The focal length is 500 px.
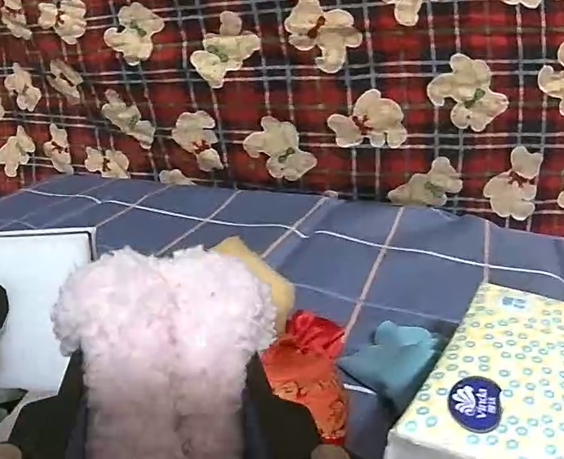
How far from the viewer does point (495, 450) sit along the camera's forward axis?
0.151m

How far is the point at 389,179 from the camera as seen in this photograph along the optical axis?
0.496 metres

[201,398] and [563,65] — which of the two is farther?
[563,65]

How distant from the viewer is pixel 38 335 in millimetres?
158

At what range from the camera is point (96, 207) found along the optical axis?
20.02 inches

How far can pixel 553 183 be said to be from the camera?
1.462ft

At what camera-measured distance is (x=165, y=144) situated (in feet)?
1.865

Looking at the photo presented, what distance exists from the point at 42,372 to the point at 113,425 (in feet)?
0.269

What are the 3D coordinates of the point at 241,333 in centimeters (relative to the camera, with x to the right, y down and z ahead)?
(-0.9, 2.4, 11.6)

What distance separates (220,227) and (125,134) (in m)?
0.219

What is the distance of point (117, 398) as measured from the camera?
3.87 inches

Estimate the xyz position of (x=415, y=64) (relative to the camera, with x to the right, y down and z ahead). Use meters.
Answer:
(0.128, -0.148, 0.434)

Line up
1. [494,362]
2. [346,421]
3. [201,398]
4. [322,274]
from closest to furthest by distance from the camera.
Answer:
[201,398]
[494,362]
[346,421]
[322,274]

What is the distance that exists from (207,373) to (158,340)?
13mm

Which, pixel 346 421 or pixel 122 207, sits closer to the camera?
pixel 346 421

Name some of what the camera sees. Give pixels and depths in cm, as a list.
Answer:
- red pouch (307, 388): 20.9 cm
- fluffy pink cloth (168, 372): 10.5 cm
- blue-green scrap (393, 351): 26.3 cm

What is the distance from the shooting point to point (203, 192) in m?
0.545

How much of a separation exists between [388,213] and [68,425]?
428 mm
